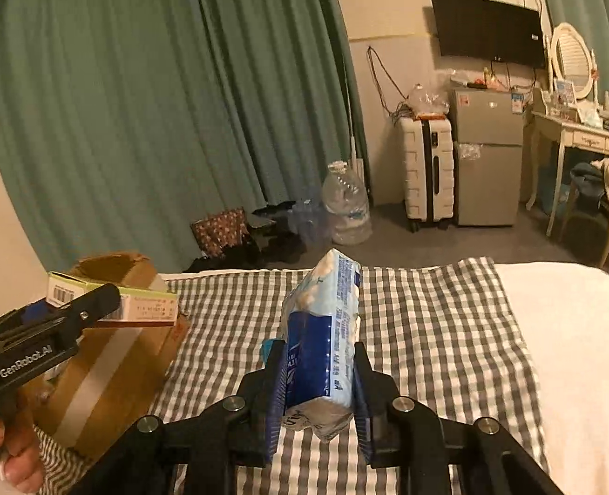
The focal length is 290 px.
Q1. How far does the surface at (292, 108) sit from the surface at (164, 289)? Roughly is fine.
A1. 1742mm.

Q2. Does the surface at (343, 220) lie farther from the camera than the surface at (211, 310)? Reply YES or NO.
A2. YES.

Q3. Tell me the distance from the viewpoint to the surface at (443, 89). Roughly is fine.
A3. 1289mm.

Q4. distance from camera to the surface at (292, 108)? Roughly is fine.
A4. 1791mm.

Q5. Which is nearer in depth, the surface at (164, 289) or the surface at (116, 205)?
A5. The surface at (164, 289).

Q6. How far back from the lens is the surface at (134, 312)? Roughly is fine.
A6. 175mm.

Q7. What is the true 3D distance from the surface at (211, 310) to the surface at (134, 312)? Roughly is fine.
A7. 265mm.

